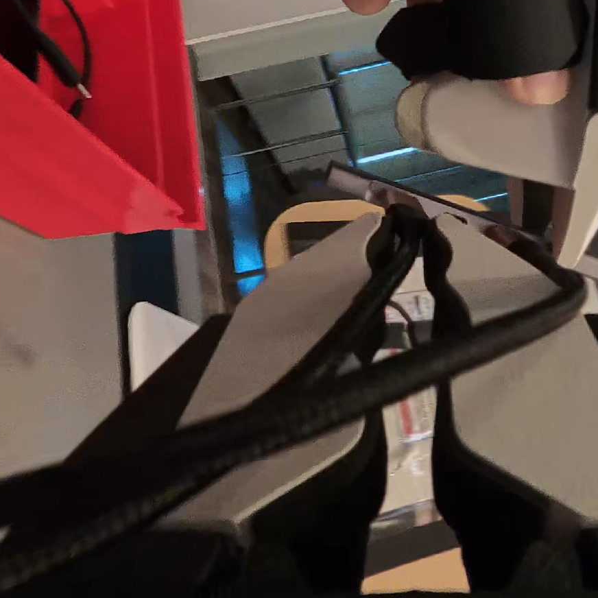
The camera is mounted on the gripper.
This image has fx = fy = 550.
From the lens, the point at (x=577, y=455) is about 6.7 cm away.
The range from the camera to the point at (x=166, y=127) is 42.9 cm.
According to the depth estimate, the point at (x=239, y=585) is 6.4 cm from the camera.
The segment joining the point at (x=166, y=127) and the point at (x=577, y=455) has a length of 41.2 cm.
